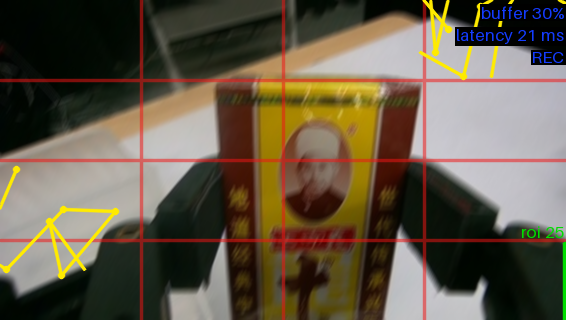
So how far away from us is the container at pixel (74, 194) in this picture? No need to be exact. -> approximately 0.24 metres
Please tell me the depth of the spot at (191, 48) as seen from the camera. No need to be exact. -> approximately 1.81 metres
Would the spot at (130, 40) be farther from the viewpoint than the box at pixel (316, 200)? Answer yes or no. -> yes
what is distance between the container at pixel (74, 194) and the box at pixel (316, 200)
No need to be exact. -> approximately 0.24 metres
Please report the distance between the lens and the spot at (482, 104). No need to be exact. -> approximately 0.35 metres
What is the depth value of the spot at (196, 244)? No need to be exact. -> approximately 0.07 metres
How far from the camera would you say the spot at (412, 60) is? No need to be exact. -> approximately 0.43 metres
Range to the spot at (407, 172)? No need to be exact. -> approximately 0.09 metres
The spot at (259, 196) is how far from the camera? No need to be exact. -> approximately 0.09 metres
